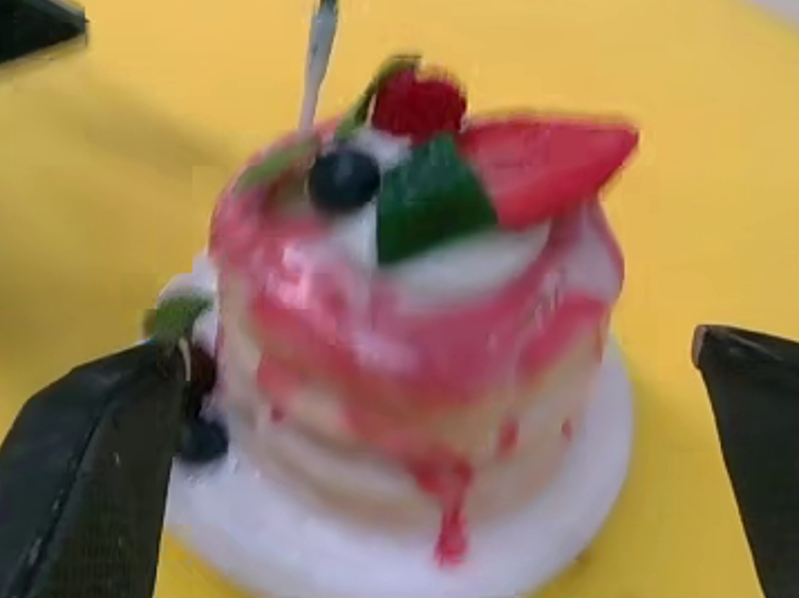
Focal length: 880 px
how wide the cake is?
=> 0.085 metres
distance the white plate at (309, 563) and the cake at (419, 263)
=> 0.071 metres
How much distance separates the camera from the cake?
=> 0.164 metres
